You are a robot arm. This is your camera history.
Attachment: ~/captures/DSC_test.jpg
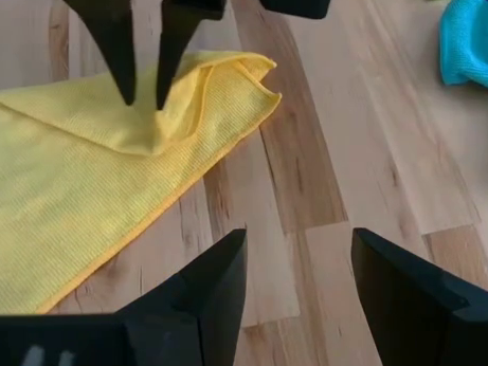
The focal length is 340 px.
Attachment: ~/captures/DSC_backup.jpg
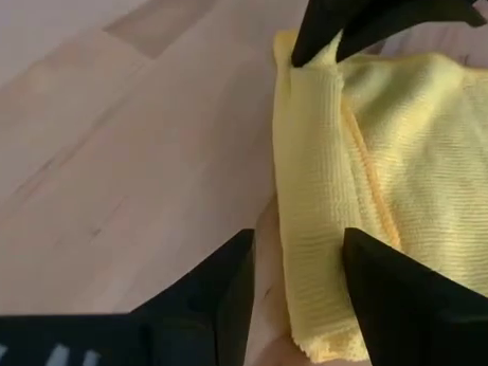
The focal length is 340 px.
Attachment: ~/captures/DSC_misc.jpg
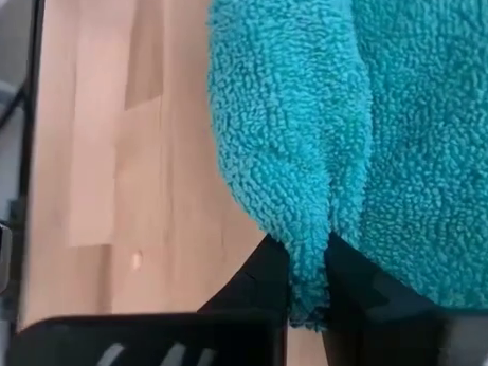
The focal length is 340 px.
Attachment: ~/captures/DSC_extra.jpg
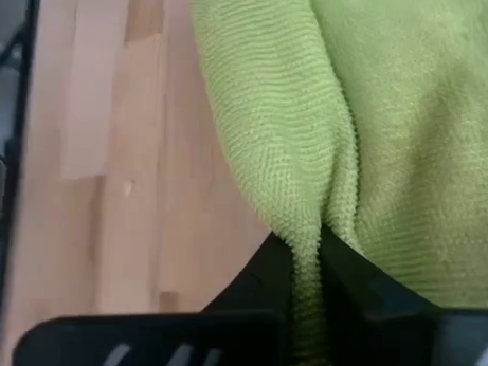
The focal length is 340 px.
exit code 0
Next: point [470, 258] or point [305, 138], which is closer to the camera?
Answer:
Point [470, 258] sits closer.
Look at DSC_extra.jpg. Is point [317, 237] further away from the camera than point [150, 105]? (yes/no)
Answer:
No.
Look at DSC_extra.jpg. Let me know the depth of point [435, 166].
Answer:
I'd estimate 9.6 centimeters.
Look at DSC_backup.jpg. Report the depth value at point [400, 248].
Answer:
Maybe 13.5 centimeters.
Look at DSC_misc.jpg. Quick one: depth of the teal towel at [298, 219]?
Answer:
9.2 centimeters, roughly.
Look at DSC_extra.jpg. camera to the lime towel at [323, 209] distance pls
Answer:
Approximately 10.6 centimeters.
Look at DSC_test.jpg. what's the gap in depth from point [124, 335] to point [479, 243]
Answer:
Looks like 17.2 centimeters.
